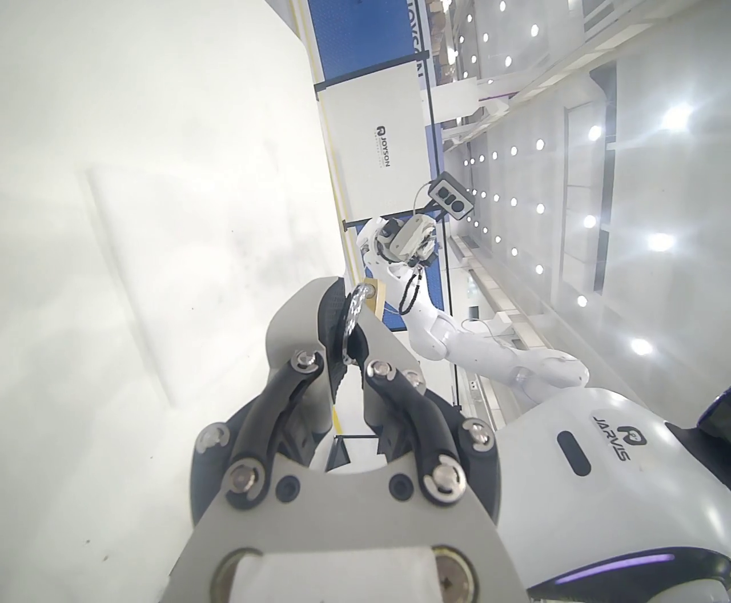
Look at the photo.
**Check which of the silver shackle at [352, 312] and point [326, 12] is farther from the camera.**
Point [326, 12]

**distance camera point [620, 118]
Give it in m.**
~3.65 m

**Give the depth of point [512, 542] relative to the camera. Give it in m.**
~0.35 m

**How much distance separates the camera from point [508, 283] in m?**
~6.31 m

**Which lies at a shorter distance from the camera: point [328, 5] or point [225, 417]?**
Point [225, 417]

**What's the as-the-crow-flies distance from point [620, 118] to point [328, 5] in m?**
~4.37 m

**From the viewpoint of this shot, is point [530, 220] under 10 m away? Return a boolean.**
True

